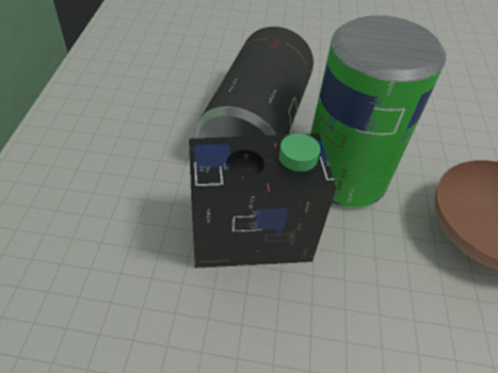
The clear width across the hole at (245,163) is 22 millimetres.
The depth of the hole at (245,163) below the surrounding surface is 7 millimetres.
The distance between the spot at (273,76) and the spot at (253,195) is 127 millimetres.
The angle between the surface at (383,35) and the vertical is 90°.
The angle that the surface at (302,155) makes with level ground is 1°.
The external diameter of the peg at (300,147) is 22 millimetres.
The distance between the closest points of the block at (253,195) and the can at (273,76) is 24 millimetres.
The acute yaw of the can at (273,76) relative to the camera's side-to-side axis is 73°.
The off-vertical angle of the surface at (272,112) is 51°.
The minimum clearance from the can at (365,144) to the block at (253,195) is 17 millimetres.
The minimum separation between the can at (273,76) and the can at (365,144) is 16 millimetres.
